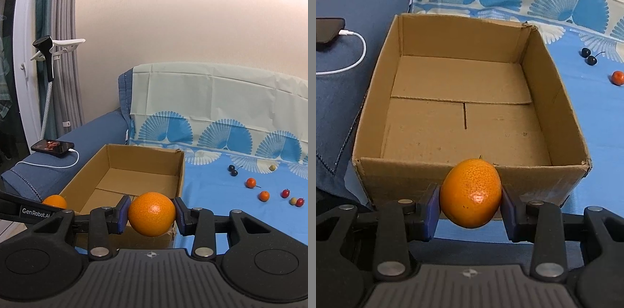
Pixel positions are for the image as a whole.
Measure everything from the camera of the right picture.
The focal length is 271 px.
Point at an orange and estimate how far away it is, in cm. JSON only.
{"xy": [470, 197], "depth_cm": 13.1}
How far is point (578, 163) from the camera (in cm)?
32.8
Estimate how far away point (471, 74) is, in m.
0.55
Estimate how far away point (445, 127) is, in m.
0.45
